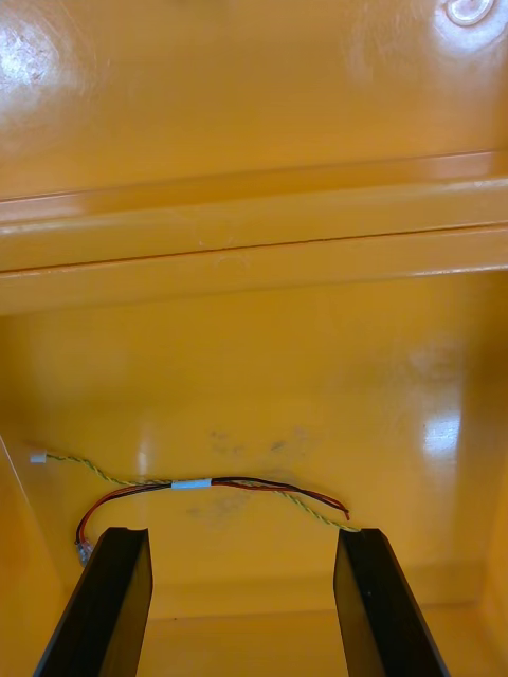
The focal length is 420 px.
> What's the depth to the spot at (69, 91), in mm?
172 mm
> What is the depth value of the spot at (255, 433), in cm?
24.1 cm
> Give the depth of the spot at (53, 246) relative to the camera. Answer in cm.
13.4 cm
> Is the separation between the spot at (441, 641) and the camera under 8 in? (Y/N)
N
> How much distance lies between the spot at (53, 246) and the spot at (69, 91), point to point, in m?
0.083 m
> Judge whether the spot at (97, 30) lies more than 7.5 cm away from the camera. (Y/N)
Y
